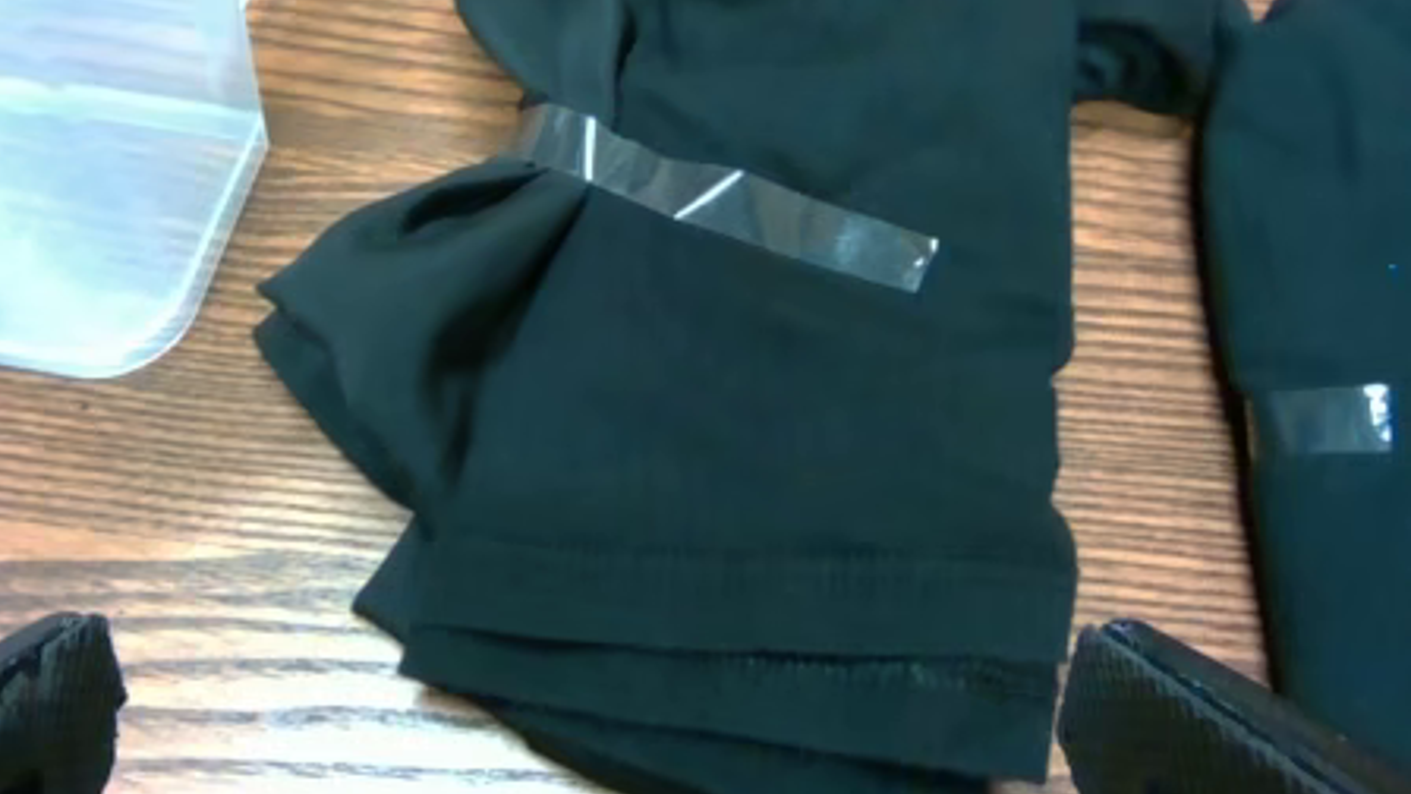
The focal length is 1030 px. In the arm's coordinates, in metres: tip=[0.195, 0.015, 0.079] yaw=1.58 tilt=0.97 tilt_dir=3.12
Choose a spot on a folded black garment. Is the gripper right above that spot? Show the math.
Folded black garment: at (817, 209)
Spot straight below the gripper: (565, 785)
Gap right in the picture ≈ 0.050 m
Gap up in the picture ≈ 0.111 m
Picture right, in the arm's axes = (cos(yaw), sin(yaw)) = (cos(1.58), sin(1.58)) = (-0.009, 1.000)
Picture up, in the arm's axes = (-sin(yaw), cos(yaw)) = (-1.000, -0.009)
Move = gap right × picture right + gap up × picture up = 0.050 × (-0.009, 1.000) + 0.111 × (-1.000, -0.009) = (-0.111, 0.049) m
New position = tip + move = (0.195, 0.015) + (-0.111, 0.049) = (0.084, 0.064) m
Length of the move = √((-0.111)² + 0.049²) = 0.121 m
Lined up (within 0.02 m)? 0.121 ≥ 0.02, so no
